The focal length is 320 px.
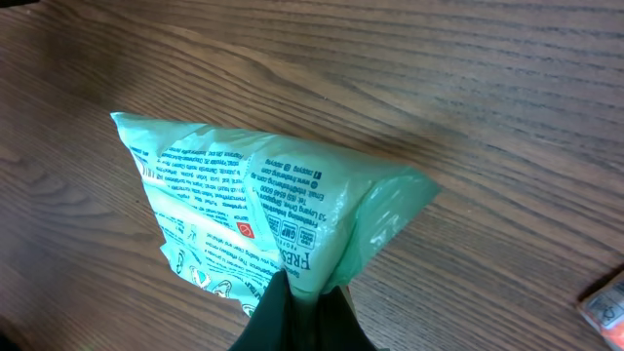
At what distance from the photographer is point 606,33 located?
15.0 centimetres

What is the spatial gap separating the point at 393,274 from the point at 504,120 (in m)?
0.11

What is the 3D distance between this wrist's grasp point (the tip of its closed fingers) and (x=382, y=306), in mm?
122

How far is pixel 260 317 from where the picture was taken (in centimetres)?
6.6

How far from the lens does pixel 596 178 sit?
0.15 meters

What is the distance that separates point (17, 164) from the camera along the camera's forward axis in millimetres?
323

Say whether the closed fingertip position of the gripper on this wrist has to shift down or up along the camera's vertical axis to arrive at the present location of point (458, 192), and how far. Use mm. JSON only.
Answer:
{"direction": "up", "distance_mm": 24}

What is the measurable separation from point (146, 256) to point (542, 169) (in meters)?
0.29

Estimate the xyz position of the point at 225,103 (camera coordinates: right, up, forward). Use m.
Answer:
(-0.060, 0.051, 0.228)

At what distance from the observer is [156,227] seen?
261 millimetres

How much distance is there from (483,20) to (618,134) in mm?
86

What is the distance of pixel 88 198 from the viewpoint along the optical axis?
0.29 metres

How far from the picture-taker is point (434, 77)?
17.8 cm

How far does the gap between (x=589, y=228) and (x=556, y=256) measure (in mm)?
21

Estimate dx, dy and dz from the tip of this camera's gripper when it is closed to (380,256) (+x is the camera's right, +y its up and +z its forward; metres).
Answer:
(0.044, -0.016, 0.101)

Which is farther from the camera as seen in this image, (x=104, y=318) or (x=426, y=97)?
(x=104, y=318)

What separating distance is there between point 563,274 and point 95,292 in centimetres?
36.4

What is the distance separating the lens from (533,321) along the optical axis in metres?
0.17

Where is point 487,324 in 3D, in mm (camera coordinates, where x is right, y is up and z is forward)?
(100, -85, 177)

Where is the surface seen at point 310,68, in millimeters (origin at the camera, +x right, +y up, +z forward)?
(1, 68, 203)

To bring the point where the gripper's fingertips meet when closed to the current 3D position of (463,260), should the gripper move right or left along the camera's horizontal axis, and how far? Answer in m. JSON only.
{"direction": "right", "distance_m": 0.088}

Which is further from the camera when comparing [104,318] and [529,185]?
[104,318]

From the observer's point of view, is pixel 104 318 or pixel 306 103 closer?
pixel 306 103

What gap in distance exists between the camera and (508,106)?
166mm

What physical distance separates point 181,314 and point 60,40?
269 millimetres
